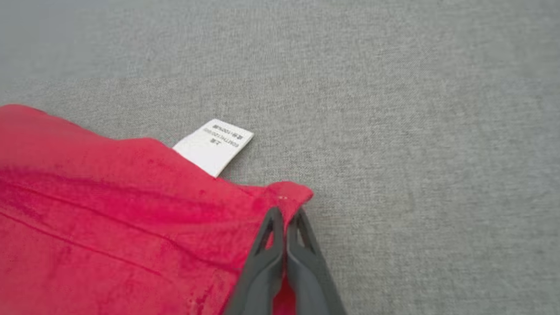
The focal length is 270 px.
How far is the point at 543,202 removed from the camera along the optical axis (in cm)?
9.7

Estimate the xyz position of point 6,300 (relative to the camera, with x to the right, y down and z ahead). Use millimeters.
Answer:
(-126, 65, 111)

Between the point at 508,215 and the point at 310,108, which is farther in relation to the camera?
the point at 310,108

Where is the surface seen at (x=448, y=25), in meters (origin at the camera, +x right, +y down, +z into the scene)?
(0.088, -0.069, 0.145)

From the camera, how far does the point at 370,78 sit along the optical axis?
13.9 cm

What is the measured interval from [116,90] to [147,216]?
107mm

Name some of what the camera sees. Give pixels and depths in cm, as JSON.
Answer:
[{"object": "small white label", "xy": [214, 144], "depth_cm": 12.7}]

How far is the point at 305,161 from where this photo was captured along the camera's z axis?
0.125m

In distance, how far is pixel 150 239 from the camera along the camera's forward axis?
0.115m

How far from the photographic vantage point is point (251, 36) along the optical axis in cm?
17.6

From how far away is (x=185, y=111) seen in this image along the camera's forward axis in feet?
0.516

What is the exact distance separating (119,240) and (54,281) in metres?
0.034

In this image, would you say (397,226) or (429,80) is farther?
(429,80)

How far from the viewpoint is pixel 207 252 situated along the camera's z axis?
106 millimetres

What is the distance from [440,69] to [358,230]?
0.090 metres

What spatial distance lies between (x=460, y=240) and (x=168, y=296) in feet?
0.383

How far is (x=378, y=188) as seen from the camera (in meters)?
0.112
